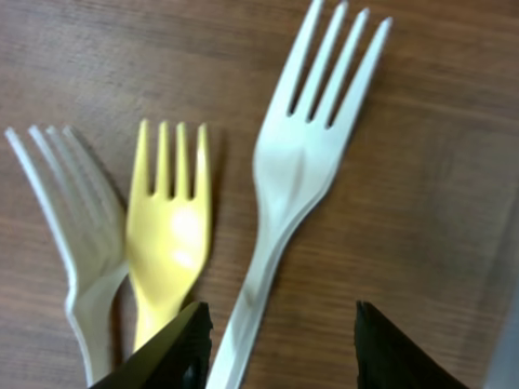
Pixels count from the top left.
How far away along the pointing direction is the thin white fork seen at (79, 201) from the gripper fingertips in inches?
=> 1.1 inches
lateral/vertical alignment correction for the yellow fork seen at (168, 222)
(in inches)
=> left: 1.4 inches, up: 0.6 inches
Should the jaws be shifted right to match up with the thin white fork seen at (79, 201)? Write 1 for yes and 0 for no.
=> 0
